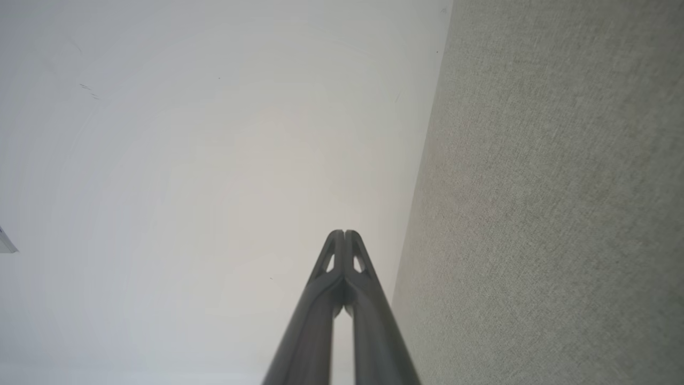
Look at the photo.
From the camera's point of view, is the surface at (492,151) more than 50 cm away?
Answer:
Nope
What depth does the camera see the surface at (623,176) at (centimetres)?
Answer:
Its depth is about 11.3 cm.
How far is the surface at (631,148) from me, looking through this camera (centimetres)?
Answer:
The depth is 10.9 cm.
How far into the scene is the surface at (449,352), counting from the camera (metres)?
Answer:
Estimated at 0.281 m.
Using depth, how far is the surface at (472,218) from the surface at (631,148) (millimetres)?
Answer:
Straight line: 136 mm.
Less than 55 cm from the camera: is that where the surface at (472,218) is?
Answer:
Yep
